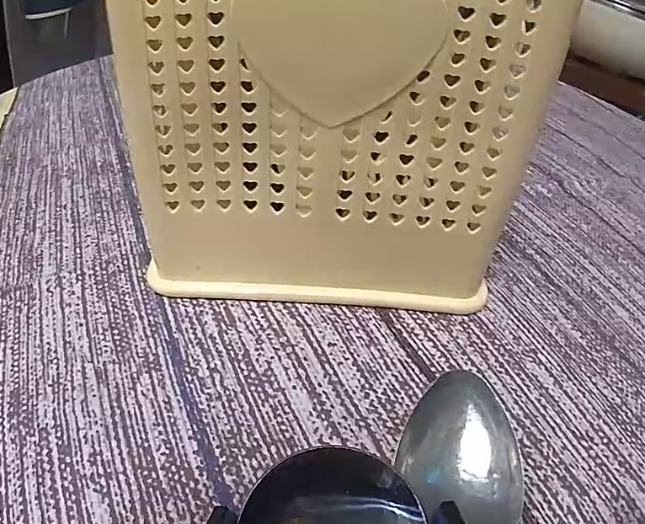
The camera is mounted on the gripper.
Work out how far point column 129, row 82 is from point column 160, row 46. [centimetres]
1.4
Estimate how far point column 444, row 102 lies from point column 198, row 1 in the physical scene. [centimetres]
7.5
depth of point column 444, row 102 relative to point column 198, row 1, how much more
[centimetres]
2.2
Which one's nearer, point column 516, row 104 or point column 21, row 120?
point column 516, row 104
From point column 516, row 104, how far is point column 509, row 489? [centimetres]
10.7
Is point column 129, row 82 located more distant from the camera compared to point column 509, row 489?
Yes
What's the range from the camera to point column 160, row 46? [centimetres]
13.5
